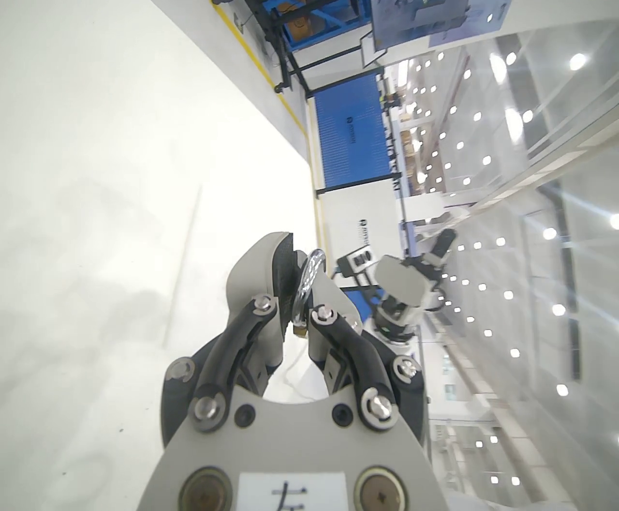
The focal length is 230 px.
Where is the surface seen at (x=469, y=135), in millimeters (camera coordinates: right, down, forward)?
(3321, -2354, 4369)

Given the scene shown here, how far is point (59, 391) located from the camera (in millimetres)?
144

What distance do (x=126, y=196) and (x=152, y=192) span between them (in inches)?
1.07

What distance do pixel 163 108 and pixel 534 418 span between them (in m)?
6.29

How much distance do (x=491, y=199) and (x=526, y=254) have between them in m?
1.14

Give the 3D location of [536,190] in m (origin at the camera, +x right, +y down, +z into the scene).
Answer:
(3.765, -1.037, 3.448)

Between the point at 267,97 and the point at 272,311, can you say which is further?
the point at 267,97

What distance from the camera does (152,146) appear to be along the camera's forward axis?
0.741 feet

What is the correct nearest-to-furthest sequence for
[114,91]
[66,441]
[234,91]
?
1. [66,441]
2. [114,91]
3. [234,91]

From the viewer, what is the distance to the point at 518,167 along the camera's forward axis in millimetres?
3438

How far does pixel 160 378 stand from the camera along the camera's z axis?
0.715 ft

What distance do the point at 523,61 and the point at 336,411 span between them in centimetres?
523.7

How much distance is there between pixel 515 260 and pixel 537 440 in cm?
316.1

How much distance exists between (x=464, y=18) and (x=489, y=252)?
4211mm

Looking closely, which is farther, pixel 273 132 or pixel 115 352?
pixel 273 132

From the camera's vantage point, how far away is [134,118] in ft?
0.68

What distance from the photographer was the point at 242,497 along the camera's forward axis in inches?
1.77

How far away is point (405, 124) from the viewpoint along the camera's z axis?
464.1 cm

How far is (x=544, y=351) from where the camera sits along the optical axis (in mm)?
3593

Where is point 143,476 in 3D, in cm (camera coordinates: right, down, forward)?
(-14.2, 19.9, 19.0)

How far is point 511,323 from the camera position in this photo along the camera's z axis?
13.948 ft

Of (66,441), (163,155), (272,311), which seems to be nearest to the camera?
(272,311)
